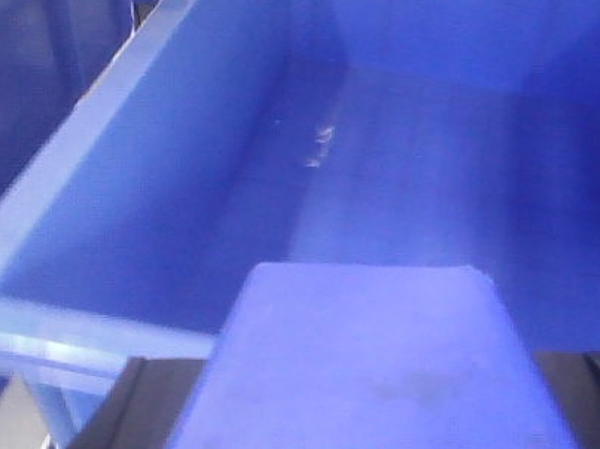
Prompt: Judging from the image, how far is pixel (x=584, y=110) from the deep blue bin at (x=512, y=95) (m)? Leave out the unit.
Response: 0.062

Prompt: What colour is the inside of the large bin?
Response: Blue

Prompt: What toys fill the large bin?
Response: None; it looks empty apart from small shiny marks

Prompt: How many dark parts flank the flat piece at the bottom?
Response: Two, one on each side

